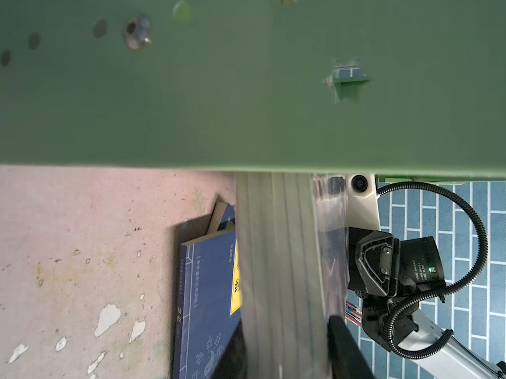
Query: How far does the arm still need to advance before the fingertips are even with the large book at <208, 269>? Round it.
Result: approx. 15 centimeters
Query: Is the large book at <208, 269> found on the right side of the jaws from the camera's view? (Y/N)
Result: N
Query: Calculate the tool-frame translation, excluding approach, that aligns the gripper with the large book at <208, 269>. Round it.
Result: left by 8 centimeters / down by 12 centimeters
